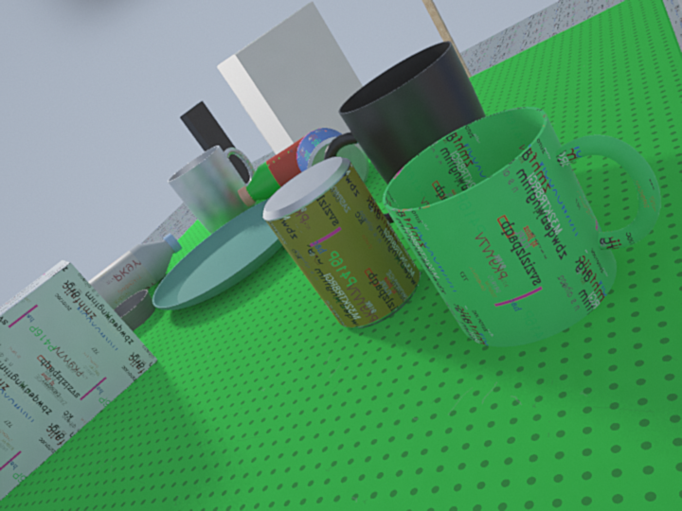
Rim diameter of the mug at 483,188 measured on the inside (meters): 0.095
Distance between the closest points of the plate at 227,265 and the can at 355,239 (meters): 0.188
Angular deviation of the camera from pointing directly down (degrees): 69
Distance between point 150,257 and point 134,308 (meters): 0.132
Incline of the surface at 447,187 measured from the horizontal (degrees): 90
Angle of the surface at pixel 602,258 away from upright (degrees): 0
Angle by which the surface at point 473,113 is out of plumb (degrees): 3
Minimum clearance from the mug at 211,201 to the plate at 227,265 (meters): 0.064
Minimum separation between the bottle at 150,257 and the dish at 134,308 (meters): 0.045
